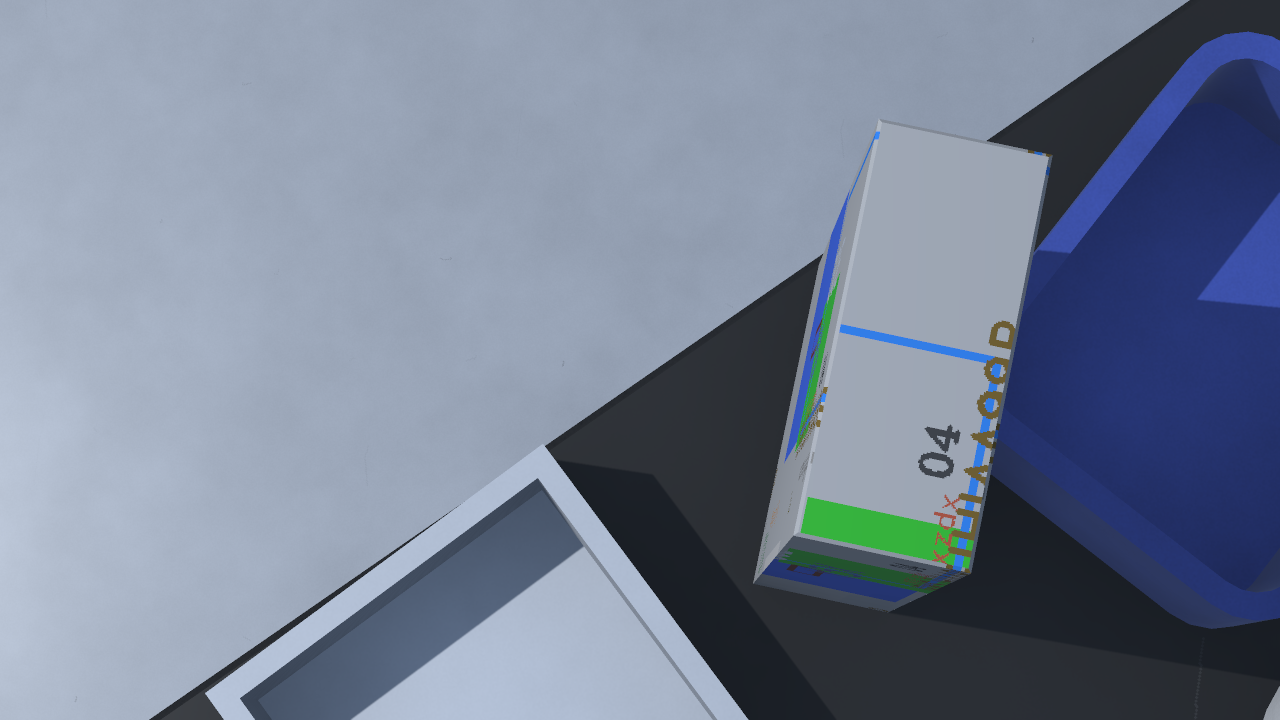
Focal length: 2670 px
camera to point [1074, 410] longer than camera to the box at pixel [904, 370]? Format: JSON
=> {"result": true}
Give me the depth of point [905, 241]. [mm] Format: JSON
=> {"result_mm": 547}
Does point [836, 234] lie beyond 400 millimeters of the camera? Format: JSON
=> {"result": true}
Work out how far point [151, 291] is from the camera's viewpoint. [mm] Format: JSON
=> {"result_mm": 1372}
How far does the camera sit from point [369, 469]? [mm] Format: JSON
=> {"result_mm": 1360}
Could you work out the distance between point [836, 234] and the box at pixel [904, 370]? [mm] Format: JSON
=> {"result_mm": 107}
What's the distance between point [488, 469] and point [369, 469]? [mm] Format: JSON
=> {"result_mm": 61}
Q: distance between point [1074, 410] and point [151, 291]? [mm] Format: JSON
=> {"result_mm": 754}
